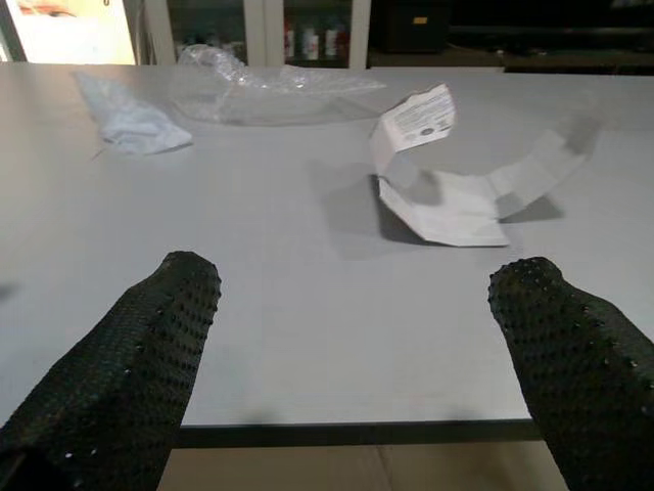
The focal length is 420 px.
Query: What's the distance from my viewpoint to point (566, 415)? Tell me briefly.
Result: The z-distance from the camera to point (566, 415) is 73 mm.
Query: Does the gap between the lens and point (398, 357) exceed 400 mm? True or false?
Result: false
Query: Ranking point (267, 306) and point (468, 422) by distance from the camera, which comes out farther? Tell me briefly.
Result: As for point (267, 306) and point (468, 422), the farther away is point (267, 306).
